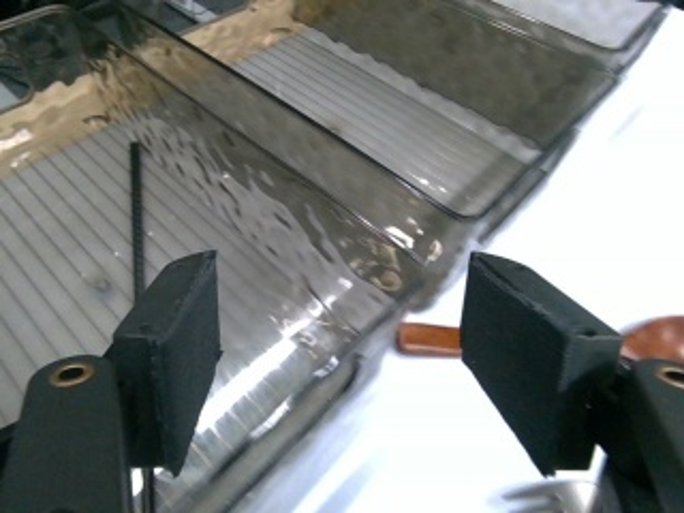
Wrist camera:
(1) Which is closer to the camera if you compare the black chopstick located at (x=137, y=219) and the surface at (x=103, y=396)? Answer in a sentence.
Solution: Of the surface at (x=103, y=396) and the black chopstick located at (x=137, y=219), the one nearer the lens is the surface at (x=103, y=396).
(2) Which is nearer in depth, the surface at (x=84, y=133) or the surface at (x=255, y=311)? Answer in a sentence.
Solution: Of the surface at (x=84, y=133) and the surface at (x=255, y=311), the shallower in depth is the surface at (x=255, y=311).
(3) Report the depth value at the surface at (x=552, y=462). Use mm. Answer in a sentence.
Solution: The camera sees the surface at (x=552, y=462) at a depth of 78 mm.
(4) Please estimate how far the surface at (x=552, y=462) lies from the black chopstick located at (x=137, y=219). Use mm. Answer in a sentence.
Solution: In the real scene, the surface at (x=552, y=462) and the black chopstick located at (x=137, y=219) are separated by 241 mm, point to point.
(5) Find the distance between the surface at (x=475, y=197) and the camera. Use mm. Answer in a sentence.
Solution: In camera coordinates, the surface at (x=475, y=197) has a depth of 300 mm.
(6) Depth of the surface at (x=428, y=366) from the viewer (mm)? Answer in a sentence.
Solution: From the viewpoint of this photo, the surface at (x=428, y=366) is 231 mm away.
